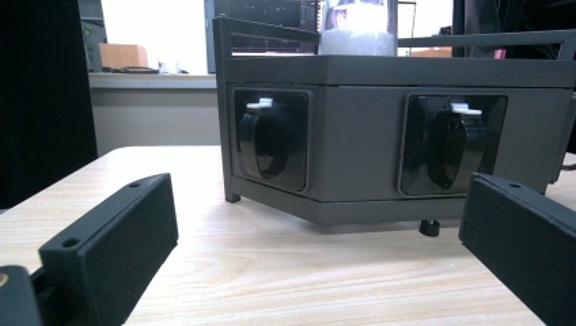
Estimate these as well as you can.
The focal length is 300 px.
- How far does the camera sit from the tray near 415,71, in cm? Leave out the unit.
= 21.6
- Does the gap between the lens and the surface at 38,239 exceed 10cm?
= Yes.
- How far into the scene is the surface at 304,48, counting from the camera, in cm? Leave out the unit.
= 182.0
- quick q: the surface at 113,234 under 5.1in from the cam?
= Yes.
